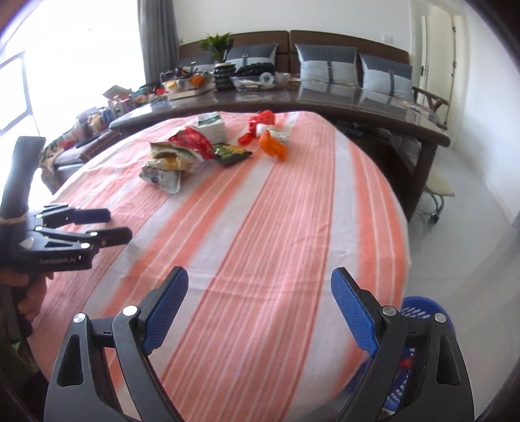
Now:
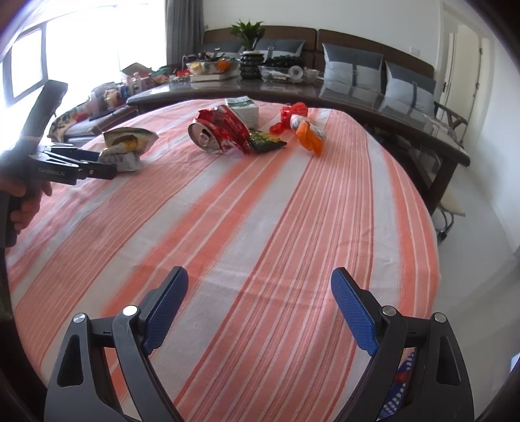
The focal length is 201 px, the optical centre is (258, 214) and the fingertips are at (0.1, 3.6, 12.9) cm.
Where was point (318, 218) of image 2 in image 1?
[278, 220]
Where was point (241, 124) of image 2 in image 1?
[207, 142]
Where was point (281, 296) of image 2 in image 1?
[241, 291]
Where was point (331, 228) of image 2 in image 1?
[288, 228]
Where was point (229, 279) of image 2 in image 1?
[197, 281]
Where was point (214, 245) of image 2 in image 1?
[186, 253]
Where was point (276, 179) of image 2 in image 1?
[240, 189]
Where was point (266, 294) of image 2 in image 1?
[228, 291]
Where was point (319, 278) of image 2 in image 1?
[275, 274]
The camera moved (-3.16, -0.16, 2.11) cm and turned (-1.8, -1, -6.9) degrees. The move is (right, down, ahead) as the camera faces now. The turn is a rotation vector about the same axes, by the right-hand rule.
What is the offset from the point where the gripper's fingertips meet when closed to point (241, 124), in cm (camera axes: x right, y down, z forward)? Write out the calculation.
In image 1: (207, 142)
Lens distortion: too large to triangulate
Depth ~ 22.9 cm
Right of the camera ~ -2.0 cm
Down from the camera ~ -11.1 cm
From the fingertips = (right, down, depth) - fingertips = (-2.0, -11.1, 22.9) - (0.1, 3.6, 12.9) = (-2.1, -14.7, 10.0) cm
Between the fingers? no
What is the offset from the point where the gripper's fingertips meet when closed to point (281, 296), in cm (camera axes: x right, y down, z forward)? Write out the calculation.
In image 1: (241, 291)
Lens distortion: too large to triangulate
Depth ~ 12.0 cm
Right of the camera ~ 1.5 cm
Down from the camera ~ 5.2 cm
From the fingertips = (right, down, depth) - fingertips = (1.5, 5.2, 12.0) - (0.1, 3.6, 12.9) = (1.4, 1.6, -0.9) cm
Between the fingers? maybe
